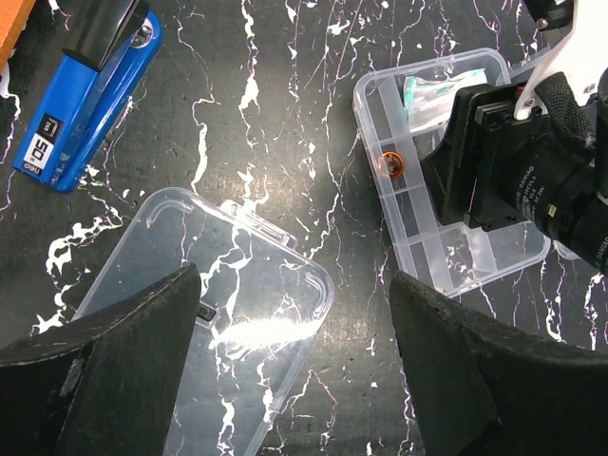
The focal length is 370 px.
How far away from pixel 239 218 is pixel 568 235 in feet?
0.724

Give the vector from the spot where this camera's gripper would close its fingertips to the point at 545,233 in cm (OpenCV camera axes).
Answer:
(14.6, -1.7, 6.4)

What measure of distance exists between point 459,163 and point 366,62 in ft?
0.481

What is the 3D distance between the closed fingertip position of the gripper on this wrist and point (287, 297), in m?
0.170

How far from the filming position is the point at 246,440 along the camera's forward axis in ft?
1.006

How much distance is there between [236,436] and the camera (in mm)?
305

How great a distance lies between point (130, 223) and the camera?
28.5 centimetres

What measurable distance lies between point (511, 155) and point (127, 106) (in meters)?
0.272

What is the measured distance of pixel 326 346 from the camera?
323 mm

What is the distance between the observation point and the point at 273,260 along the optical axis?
0.312 m

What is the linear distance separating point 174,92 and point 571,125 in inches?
10.59

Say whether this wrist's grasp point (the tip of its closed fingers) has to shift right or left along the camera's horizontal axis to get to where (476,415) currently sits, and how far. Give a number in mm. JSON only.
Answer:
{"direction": "right", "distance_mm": 39}

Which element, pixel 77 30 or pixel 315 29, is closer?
pixel 77 30

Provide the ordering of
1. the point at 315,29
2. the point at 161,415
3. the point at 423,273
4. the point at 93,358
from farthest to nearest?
1. the point at 423,273
2. the point at 315,29
3. the point at 161,415
4. the point at 93,358

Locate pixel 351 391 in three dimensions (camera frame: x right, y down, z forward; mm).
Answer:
(49, 143, 329)

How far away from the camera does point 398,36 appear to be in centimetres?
34.1

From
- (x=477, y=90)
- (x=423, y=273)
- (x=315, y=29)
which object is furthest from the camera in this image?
(x=423, y=273)

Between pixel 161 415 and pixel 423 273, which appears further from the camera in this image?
pixel 423 273

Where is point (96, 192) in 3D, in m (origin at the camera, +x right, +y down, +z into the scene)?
(-0.152, -0.029, 0.280)

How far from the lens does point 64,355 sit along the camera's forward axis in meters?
0.065

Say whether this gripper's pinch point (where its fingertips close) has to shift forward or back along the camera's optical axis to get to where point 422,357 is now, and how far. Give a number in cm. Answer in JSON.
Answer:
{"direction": "back", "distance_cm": 4.0}

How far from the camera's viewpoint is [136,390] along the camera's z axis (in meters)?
0.093

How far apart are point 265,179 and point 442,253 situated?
0.180 metres

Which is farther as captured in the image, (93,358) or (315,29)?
(315,29)

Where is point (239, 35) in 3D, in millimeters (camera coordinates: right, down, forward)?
(-47, -162, 306)

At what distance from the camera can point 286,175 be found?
0.315 meters

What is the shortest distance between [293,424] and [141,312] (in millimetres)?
265
